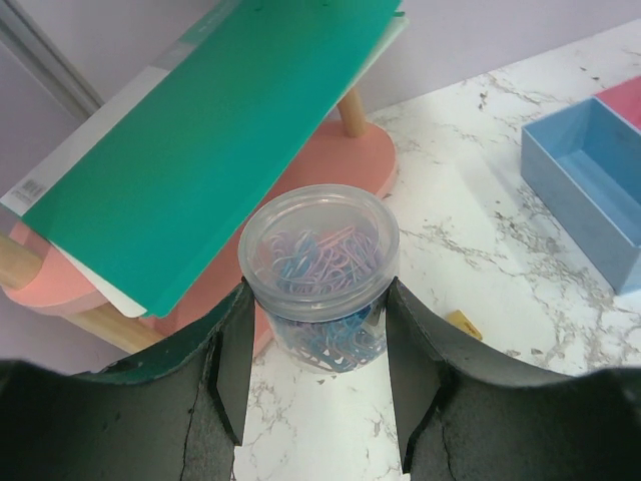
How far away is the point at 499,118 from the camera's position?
502 millimetres

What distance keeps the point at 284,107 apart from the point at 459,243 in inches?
9.22

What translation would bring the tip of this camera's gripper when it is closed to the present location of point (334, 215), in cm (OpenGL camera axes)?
(0.5, 2.9, -0.9)

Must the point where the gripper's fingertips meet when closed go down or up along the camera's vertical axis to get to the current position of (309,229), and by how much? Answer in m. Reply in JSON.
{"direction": "up", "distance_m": 0.023}

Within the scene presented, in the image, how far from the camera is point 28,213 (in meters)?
0.32

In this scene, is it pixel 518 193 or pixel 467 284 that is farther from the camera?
pixel 518 193

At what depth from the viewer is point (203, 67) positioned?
36.4 cm

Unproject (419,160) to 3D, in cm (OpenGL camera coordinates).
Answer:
(11.9, 10.3, -50.1)

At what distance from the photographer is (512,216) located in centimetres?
41.4

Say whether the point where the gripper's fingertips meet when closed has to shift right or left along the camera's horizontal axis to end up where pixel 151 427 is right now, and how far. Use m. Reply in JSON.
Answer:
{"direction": "left", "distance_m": 0.024}

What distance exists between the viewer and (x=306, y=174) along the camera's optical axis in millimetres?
507

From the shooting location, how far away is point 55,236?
293 millimetres

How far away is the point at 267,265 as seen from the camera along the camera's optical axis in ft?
0.48

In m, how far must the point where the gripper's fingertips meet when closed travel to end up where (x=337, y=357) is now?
0.03

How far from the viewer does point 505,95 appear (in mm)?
523

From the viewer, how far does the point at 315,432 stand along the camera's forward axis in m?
0.35

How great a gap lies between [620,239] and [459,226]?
152mm

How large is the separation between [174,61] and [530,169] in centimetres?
38.1

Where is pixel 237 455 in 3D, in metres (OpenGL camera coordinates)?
(-0.024, -0.058, -0.106)

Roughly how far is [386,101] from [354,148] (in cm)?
12.3

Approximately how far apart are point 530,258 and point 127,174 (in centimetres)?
37.1

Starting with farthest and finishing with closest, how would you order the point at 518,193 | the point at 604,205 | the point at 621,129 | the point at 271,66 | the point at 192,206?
the point at 518,193 → the point at 604,205 → the point at 621,129 → the point at 271,66 → the point at 192,206

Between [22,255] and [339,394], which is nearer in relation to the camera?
[22,255]

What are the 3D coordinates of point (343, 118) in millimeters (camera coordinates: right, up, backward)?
(21, 157, -501)

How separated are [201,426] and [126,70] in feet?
1.76

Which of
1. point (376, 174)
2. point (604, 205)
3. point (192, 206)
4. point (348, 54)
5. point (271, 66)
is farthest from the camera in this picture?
point (376, 174)

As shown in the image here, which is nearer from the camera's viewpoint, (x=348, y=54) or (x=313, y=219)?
(x=313, y=219)
